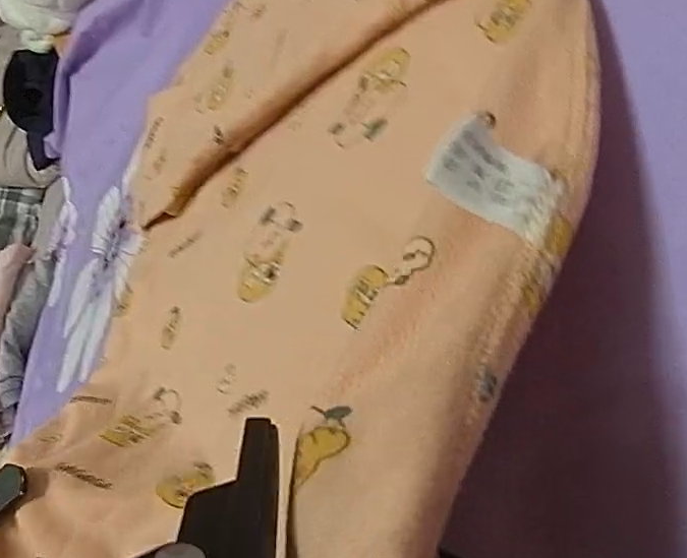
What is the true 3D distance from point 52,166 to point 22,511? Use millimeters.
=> roughly 871 mm
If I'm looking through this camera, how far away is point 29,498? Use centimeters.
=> Its depth is about 25.5 cm.
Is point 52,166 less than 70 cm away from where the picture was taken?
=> Nope
